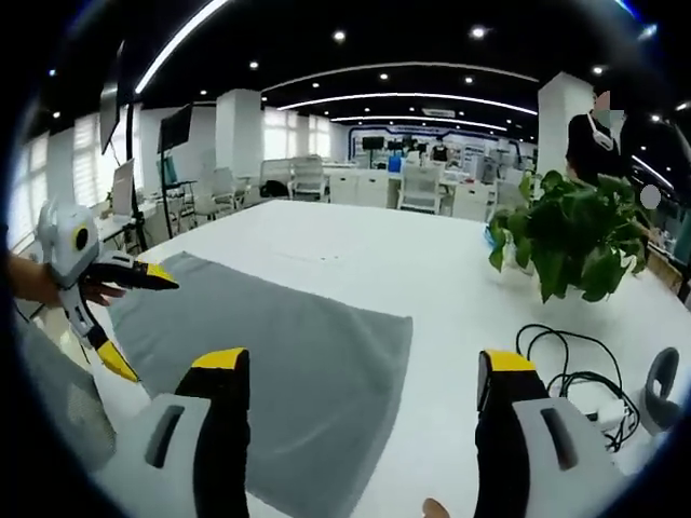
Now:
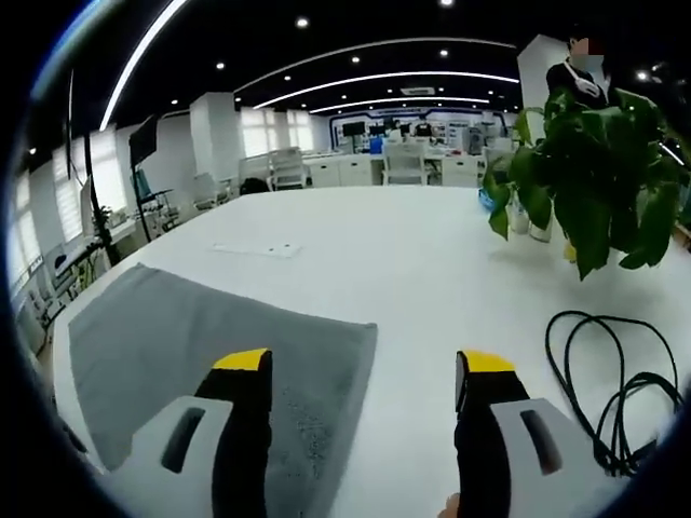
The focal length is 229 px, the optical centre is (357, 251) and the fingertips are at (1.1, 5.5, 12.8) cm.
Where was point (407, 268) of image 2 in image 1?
[428, 284]
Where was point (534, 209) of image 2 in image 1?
[521, 253]
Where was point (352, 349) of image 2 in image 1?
[397, 333]
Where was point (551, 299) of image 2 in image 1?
[525, 316]
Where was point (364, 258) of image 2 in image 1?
[397, 274]
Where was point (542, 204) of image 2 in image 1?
[527, 250]
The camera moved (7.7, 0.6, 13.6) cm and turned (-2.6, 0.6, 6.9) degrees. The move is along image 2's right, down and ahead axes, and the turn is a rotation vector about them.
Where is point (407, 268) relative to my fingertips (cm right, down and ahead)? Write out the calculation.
Same point in image 1: (428, 284)
Lens distortion: too large to triangulate
Depth: about 34.0 cm
Right of the camera = (x - centre x) * depth / focal length = (407 - 357) * 34.0 / 229 = 7.4 cm
Down from the camera = (y - centre y) * depth / focal length = (268 - 251) * 34.0 / 229 = 2.5 cm
From the fingertips = (right, down, depth) - fingertips = (7.4, 2.5, 34.0) - (1.1, 5.5, 12.8) = (6.3, -3.0, 21.2) cm
Between the fingers? no
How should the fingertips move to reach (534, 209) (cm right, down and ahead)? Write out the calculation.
Same point in image 1: (521, 253)
Lens distortion: too large to triangulate
Depth: about 22.4 cm
Right of the camera: about 22.6 cm
Down from the camera: about -5.4 cm
From the fingertips = (right, down, depth) - fingertips = (22.6, -5.4, 22.4) - (1.1, 5.5, 12.8) = (21.5, -10.9, 9.6) cm
Between the fingers? no
